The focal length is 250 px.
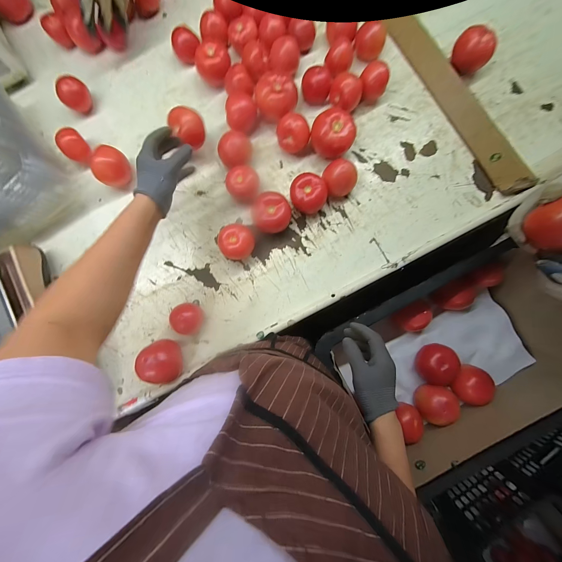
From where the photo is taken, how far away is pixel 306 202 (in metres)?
0.48

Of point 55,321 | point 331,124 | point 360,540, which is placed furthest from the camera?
point 331,124

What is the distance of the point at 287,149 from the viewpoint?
20.20 inches

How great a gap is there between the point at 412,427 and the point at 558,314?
0.36 m

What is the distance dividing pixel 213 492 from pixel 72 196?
655 millimetres

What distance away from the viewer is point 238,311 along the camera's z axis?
51.4 cm

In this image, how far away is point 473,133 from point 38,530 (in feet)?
2.53

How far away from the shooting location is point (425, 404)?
21.72 inches

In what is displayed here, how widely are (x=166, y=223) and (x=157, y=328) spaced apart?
0.730 ft

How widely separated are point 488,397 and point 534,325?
0.19 m

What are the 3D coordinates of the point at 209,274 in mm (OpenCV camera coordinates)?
(-150, -14, 523)

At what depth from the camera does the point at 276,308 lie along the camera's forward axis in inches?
20.13

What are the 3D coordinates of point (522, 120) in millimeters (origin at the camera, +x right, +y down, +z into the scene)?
(531, -353, 547)

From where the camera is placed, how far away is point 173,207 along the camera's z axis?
0.53m

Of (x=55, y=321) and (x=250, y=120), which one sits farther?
(x=250, y=120)

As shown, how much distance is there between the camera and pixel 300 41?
545 mm

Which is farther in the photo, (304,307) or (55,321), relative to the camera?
(304,307)

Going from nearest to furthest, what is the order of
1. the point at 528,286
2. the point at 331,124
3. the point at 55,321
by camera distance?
the point at 55,321 → the point at 331,124 → the point at 528,286

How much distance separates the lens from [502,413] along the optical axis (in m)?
0.63

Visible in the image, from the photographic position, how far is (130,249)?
0.35 metres

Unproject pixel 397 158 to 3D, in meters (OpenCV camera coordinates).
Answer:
(0.253, -0.265, 0.539)

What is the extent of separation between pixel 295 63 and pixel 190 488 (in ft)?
2.25

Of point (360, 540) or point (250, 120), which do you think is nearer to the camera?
point (360, 540)
